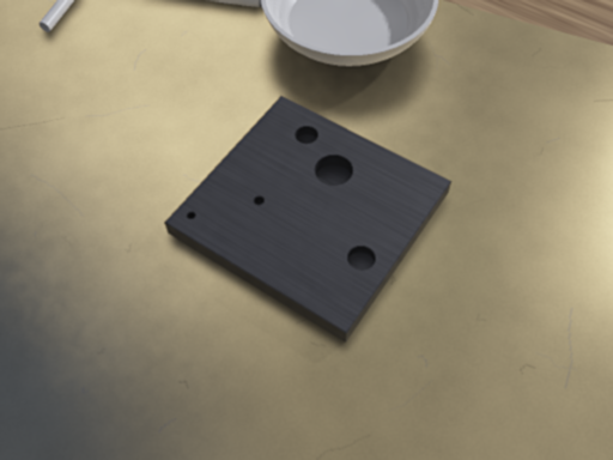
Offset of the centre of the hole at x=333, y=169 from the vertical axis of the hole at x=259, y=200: 4 cm
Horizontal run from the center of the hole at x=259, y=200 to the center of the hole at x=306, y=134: 4 cm
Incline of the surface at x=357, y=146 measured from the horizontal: 0 degrees
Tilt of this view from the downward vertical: 32 degrees
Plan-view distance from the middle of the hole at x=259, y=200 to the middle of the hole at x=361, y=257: 5 cm
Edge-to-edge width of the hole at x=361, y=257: 1 cm
